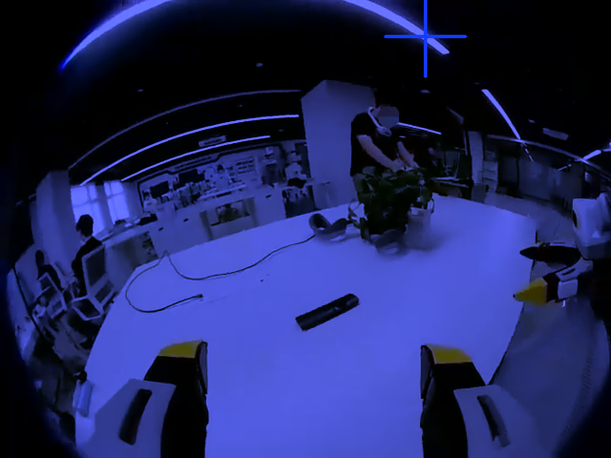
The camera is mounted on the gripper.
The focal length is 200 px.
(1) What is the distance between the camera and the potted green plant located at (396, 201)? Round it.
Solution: Depth: 66 cm.
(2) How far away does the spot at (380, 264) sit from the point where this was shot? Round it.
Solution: Maybe 59 cm.
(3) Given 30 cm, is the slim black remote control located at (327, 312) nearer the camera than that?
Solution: no
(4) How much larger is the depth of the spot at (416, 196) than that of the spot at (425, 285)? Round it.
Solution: My estimate is 19 cm.
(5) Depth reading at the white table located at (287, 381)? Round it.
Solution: 28 cm or so.
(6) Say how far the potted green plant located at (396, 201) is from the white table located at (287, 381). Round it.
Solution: Just about 63 cm.
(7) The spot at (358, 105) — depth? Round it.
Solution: 257 cm.
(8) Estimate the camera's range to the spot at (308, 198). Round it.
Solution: Around 313 cm.
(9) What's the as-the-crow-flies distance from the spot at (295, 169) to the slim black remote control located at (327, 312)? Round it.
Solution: approx 336 cm
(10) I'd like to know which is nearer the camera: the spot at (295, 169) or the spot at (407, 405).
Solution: The spot at (407, 405) is in front.
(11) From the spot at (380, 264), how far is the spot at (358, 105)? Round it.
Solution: I get 303 cm.
